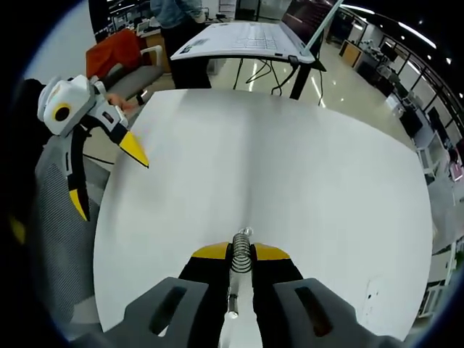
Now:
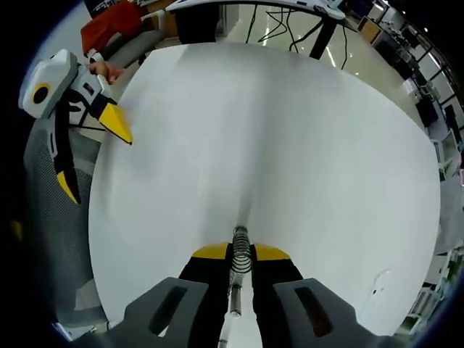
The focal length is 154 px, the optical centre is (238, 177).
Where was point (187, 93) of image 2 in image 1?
[189, 133]
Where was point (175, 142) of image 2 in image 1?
[180, 173]
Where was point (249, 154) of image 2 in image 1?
[239, 184]
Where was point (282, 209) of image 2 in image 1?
[267, 226]
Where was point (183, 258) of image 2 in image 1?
hidden
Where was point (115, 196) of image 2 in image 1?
[124, 215]
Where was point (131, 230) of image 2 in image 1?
[138, 244]
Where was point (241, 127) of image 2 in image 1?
[232, 162]
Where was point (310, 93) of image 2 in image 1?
[289, 131]
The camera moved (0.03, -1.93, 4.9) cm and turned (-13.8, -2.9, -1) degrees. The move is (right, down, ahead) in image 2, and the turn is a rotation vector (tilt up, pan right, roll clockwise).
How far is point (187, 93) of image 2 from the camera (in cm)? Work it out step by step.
Same point in image 1: (189, 133)
Lens distortion: too large to triangulate
Depth by eye ≈ 21.1 cm
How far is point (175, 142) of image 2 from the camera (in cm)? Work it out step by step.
Same point in image 1: (180, 173)
Lens distortion: too large to triangulate
Depth by eye ≈ 19.6 cm
